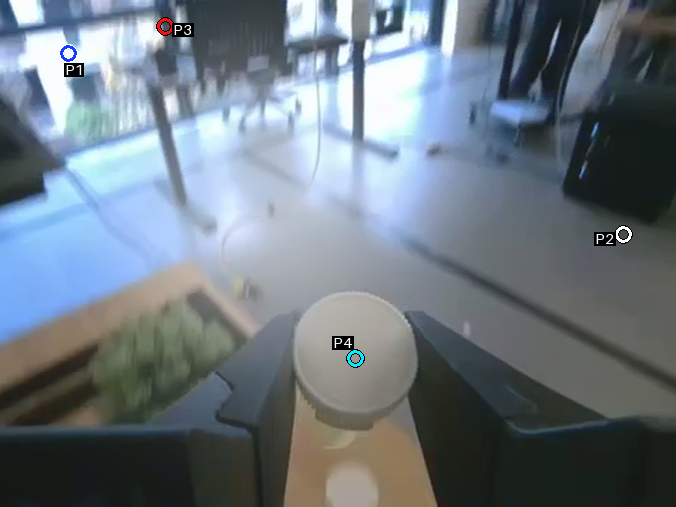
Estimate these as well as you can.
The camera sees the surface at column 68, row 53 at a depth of 3.00 meters.
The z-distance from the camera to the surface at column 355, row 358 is 0.09 meters.
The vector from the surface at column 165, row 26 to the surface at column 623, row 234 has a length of 3.16 meters.
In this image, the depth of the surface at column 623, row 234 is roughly 2.27 meters.
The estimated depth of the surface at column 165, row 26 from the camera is 3.18 meters.
